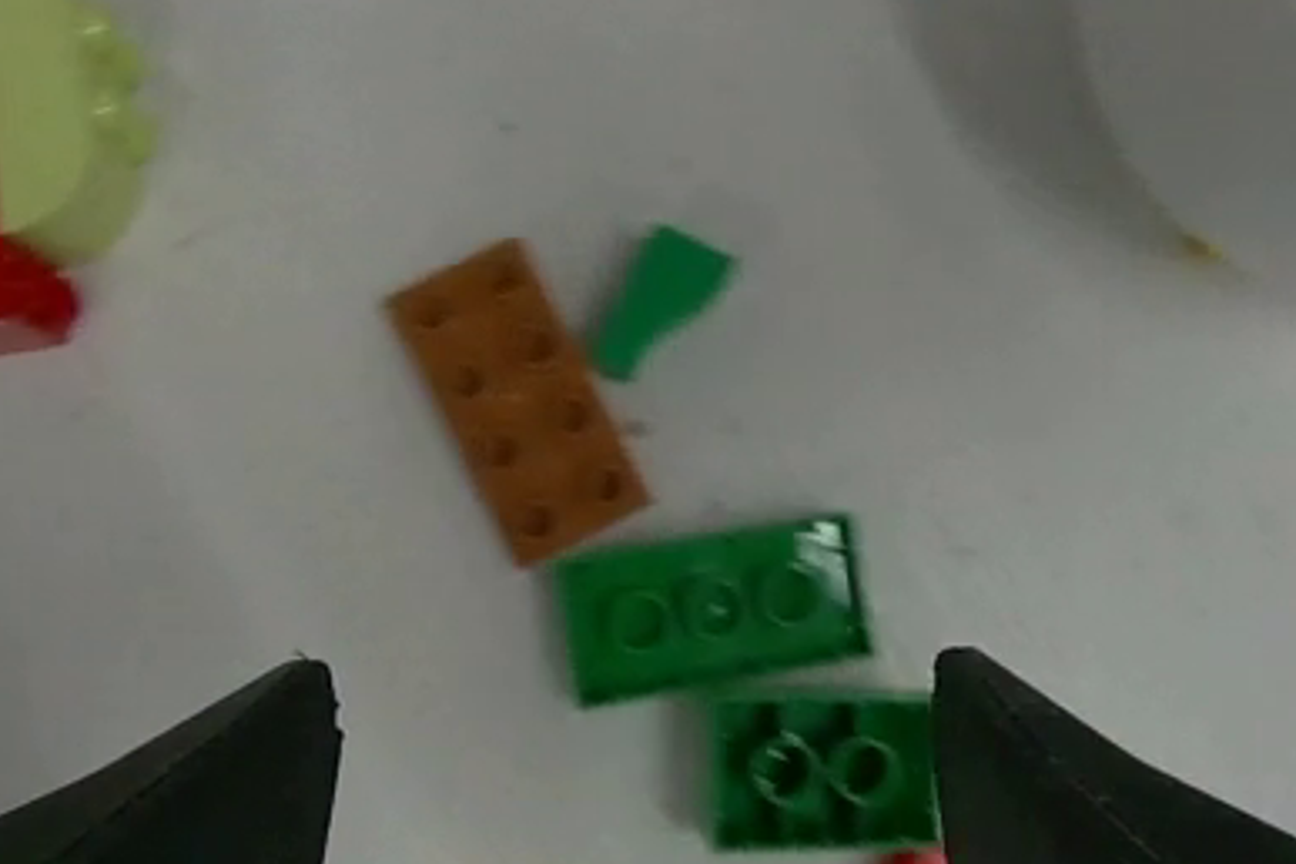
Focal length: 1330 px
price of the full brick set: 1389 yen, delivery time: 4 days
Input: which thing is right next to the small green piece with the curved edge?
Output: the orange-brown brick is right next to it.
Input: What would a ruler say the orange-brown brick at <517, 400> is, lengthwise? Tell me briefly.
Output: The length of the orange-brown brick at <517, 400> is about 6.4 centimeters.
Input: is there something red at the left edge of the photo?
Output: yes, there's a shiny red piece at the left edge.
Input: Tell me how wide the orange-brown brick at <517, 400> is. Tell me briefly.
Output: In reality, the orange-brown brick at <517, 400> is 3.2 centimeters wide.
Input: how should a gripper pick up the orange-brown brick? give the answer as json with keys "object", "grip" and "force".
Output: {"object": "orange-brown brick", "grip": "pinch it across its two long sides", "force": "light but firm"}
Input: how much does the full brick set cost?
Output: the full brick set costs 1389 yen.
